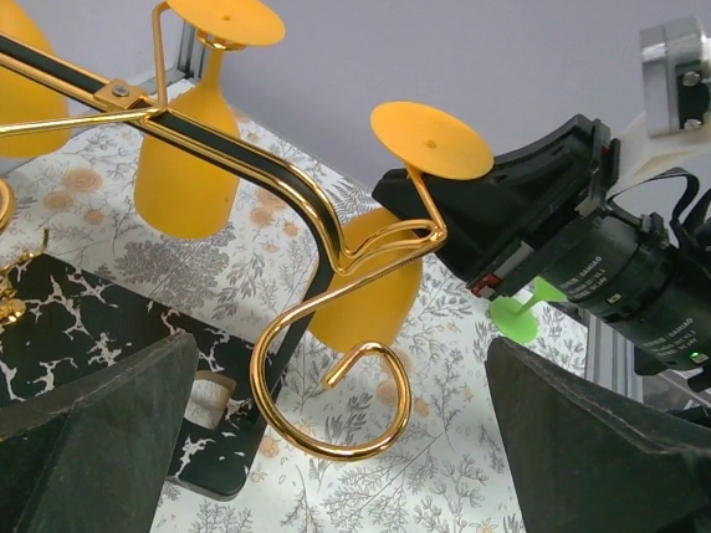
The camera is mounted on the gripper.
In this picture, how far from the camera is the spot at pixel (376, 424)? 482 millimetres
How far is the spot at pixel (638, 230) from where the picture was taken? 255 millimetres
Of the two, the spot at pixel (443, 65) and the spot at pixel (480, 287), which one is farther back? the spot at pixel (443, 65)
Along the viewing direction, how far away is the spot at pixel (209, 30)? 278 millimetres
Work out how far the spot at pixel (77, 358) is from the camera's viewpoint. 393 millimetres
Tell me how far into the scene the spot at pixel (451, 473) sits, measured from the camera. 479 millimetres
